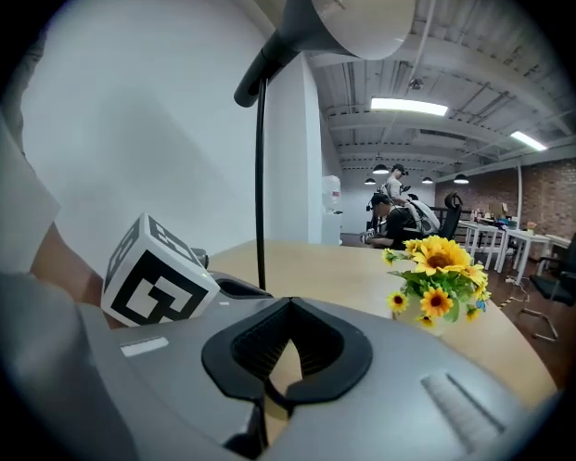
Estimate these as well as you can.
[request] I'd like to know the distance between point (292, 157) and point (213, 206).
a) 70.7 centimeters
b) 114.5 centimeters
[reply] a
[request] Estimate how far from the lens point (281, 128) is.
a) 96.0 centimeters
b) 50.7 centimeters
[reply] a
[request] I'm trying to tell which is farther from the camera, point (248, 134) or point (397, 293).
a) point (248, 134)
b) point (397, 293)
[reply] a
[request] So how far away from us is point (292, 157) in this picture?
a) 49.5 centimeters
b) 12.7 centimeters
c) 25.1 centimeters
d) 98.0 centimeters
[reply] d
